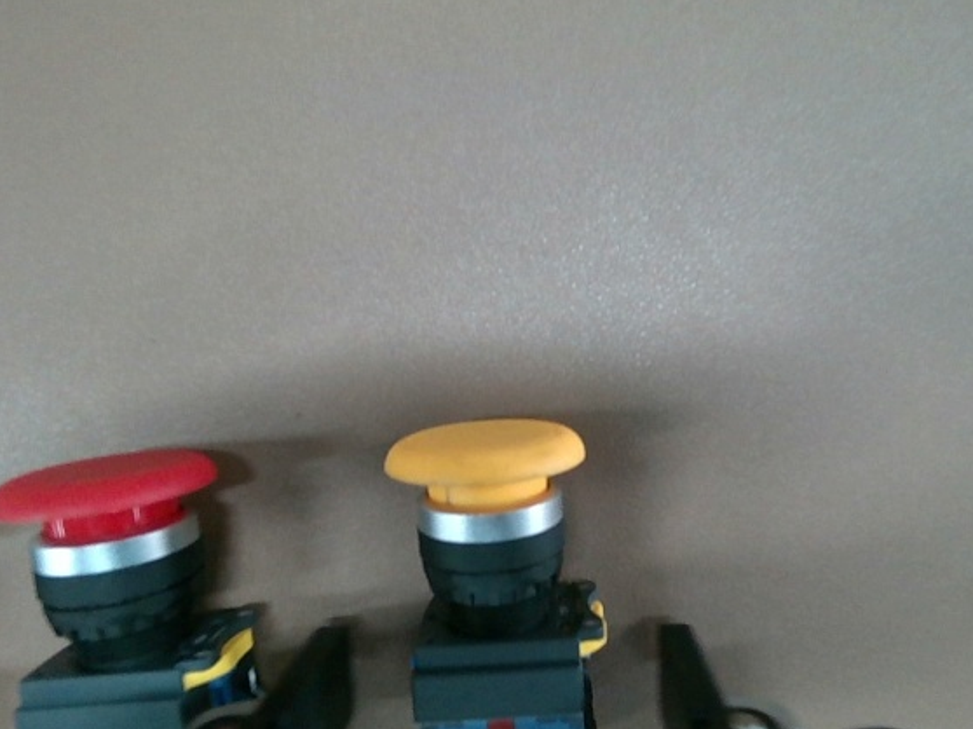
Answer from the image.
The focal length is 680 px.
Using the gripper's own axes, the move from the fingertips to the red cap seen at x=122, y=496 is 7.1cm to the left, 4.6cm up and 3.0cm back.
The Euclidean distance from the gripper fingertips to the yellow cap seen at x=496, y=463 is 5.9cm.
